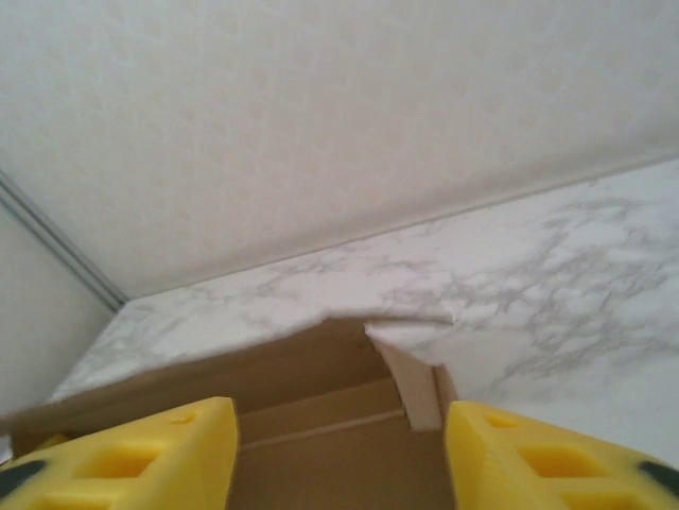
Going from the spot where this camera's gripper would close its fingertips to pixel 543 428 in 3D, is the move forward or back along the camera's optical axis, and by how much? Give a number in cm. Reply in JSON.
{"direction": "back", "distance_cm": 1.9}

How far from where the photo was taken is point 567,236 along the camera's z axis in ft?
1.481

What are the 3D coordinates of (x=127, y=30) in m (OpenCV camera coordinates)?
(-0.267, -0.288, 0.522)

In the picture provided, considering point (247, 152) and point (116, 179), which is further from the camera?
point (116, 179)

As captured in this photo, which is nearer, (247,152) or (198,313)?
(247,152)

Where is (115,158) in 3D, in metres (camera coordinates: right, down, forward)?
(-0.359, -0.159, 0.664)

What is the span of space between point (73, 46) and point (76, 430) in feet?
1.657

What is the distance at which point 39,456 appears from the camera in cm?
6.6

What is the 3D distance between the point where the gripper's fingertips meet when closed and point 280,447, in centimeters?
34.1

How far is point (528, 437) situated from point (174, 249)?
0.787 meters

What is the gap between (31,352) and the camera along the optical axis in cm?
74.2

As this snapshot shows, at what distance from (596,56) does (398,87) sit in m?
0.216

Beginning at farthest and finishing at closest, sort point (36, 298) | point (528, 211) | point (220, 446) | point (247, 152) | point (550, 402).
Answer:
point (36, 298)
point (247, 152)
point (528, 211)
point (550, 402)
point (220, 446)

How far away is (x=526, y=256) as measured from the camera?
0.455 m

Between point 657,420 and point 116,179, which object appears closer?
point 657,420

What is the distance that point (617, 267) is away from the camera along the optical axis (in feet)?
1.284

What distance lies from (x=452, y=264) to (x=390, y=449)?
0.236m

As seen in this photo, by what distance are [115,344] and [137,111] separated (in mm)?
407

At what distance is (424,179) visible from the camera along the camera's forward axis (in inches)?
23.03

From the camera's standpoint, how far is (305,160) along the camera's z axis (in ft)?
1.969

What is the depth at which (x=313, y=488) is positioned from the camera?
1.147 feet

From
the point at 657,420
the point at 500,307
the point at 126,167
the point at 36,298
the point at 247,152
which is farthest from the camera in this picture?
the point at 36,298

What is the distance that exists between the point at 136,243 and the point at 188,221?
0.144 m

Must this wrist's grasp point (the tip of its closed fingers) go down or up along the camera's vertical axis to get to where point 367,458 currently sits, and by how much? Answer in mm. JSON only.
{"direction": "down", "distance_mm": 131}

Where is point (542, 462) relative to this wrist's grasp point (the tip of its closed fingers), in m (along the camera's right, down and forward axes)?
(0.034, -0.001, -0.022)

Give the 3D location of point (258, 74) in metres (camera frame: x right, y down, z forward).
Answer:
(-0.103, -0.233, 0.529)

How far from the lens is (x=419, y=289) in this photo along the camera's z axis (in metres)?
0.492
